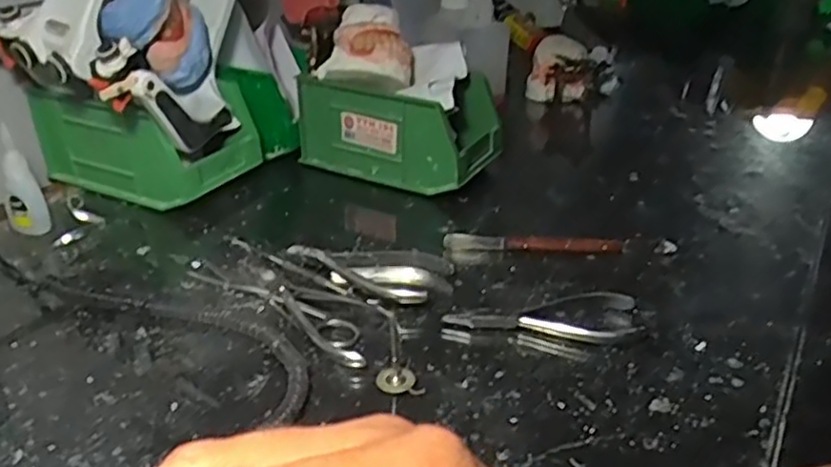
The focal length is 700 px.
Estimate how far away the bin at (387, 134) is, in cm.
66.1
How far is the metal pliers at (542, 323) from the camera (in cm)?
45.4
